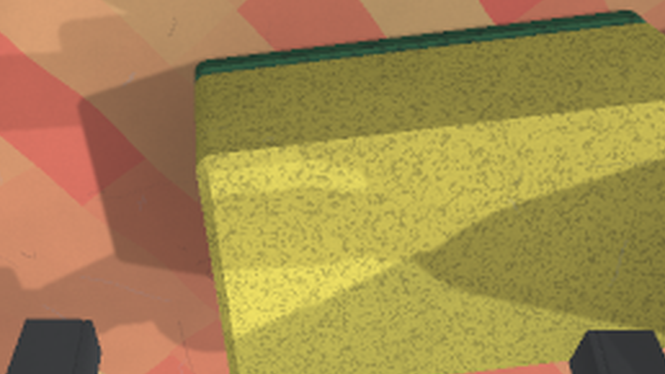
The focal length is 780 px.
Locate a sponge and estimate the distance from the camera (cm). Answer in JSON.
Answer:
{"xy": [452, 197], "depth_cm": 13.7}

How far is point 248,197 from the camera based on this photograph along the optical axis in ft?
0.429

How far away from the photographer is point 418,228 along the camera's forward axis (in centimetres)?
14.0

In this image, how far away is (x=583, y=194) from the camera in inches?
5.57

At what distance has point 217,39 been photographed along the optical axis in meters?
0.158

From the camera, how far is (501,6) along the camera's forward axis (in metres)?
0.164
